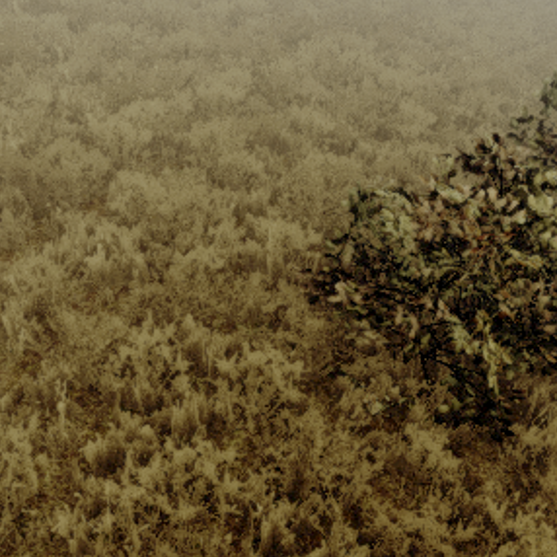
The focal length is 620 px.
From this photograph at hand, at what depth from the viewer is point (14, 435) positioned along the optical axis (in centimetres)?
376

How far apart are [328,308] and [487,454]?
1808 mm

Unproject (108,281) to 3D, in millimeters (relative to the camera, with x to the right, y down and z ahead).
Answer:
(-1469, 7, 5794)

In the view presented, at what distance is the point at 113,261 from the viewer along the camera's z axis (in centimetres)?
571

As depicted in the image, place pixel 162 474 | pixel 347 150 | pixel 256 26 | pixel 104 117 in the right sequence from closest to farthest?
pixel 162 474
pixel 104 117
pixel 347 150
pixel 256 26

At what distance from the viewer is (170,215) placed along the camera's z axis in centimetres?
602

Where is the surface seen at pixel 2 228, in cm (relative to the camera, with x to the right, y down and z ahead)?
(-240, -46, 590)

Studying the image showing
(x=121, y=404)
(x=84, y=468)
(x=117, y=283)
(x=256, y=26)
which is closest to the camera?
(x=84, y=468)

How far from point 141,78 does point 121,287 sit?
410 centimetres

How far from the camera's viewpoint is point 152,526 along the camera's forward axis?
381 centimetres

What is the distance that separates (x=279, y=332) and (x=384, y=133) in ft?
16.8

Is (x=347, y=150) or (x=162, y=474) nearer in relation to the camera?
(x=162, y=474)

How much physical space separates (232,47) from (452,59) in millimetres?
4656

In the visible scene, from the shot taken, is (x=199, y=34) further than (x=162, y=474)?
Yes

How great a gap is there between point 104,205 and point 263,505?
398cm

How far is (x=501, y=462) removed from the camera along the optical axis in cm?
457

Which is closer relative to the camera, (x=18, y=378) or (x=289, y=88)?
(x=18, y=378)

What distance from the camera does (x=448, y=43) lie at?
1322cm

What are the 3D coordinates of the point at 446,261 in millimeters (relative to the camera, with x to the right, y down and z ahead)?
(1196, -124, 4255)

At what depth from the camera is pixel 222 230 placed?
6.09 m

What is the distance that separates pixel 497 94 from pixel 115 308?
308 inches

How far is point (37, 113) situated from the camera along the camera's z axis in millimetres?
7081

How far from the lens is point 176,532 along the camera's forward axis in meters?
3.79
